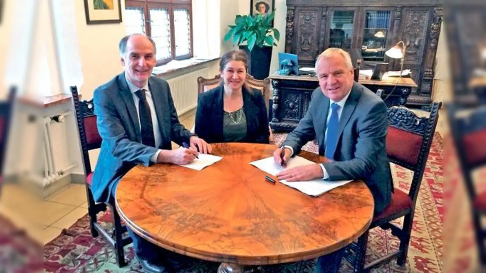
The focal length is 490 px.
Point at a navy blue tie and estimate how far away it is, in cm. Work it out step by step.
Location: (332, 132)
Edge pixels: (329, 159), (335, 103)
Size in pixels = sqrt((335 - 329)^2 + (159 - 103)^2) = 56 px
Actual size ≈ 27.7 cm
Depth = focal length * actual size / size in pixels = 490 * 27.7 / 56 = 242.4 cm
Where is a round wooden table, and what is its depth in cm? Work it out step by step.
Location: (240, 211)
Edge pixels: (118, 199), (370, 221)
Size in pixels = sqrt((370 - 118)^2 + (221 - 199)^2) = 253 px
Actual size ≈ 98.4 cm
Depth = focal length * actual size / size in pixels = 490 * 98.4 / 253 = 190.6 cm
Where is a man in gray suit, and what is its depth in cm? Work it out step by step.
Location: (138, 131)
Edge pixels: (134, 36), (145, 271)
Size in pixels = sqrt((145 - 134)^2 + (271 - 36)^2) = 235 px
Actual size ≈ 119.2 cm
Depth = focal length * actual size / size in pixels = 490 * 119.2 / 235 = 248.5 cm
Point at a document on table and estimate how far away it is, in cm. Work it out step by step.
Location: (299, 185)
Edge pixels: (251, 162), (346, 183)
Size in pixels = sqrt((346 - 251)^2 + (183 - 162)^2) = 97 px
Actual size ≈ 42.4 cm
Depth = focal length * actual size / size in pixels = 490 * 42.4 / 97 = 214.2 cm
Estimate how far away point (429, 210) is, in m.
3.265
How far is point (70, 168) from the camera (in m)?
3.513
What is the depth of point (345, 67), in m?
2.337
